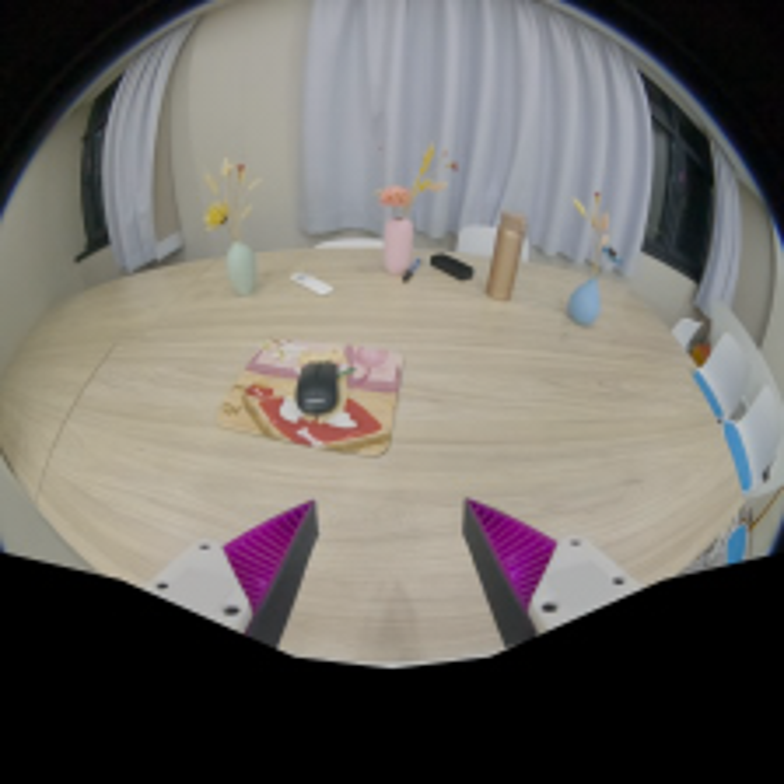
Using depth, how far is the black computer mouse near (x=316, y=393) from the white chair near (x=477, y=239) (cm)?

111.6 cm

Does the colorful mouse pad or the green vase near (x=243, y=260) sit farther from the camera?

The green vase

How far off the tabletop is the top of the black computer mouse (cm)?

3.6 cm

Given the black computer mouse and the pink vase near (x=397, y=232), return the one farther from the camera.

The pink vase

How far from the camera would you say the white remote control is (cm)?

68.3 cm

